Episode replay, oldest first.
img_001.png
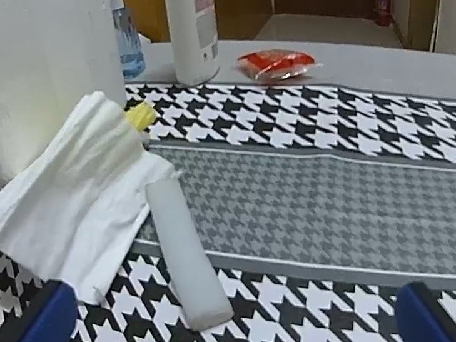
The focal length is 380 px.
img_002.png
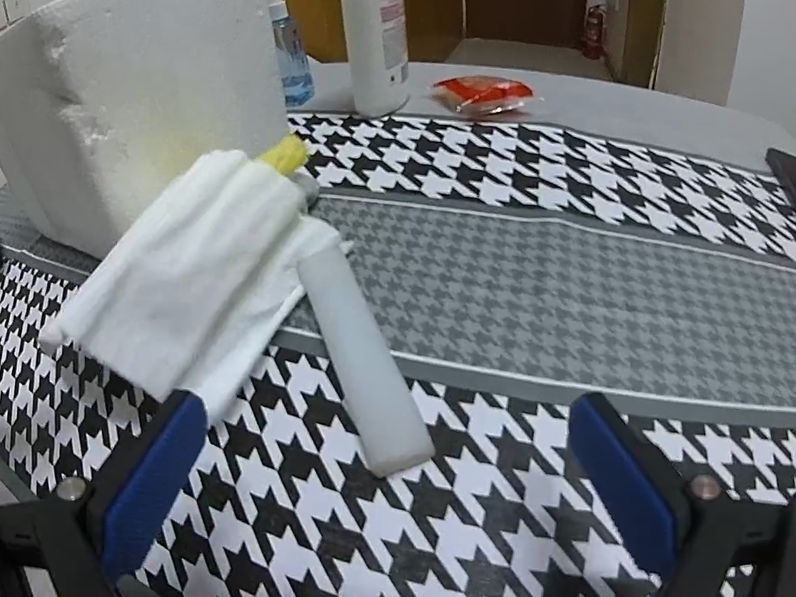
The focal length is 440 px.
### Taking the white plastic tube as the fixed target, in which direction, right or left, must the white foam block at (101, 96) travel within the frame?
Right

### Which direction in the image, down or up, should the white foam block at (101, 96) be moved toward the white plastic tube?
Down

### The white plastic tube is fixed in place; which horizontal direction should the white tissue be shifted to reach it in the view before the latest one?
Right

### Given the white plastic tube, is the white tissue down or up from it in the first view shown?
Up

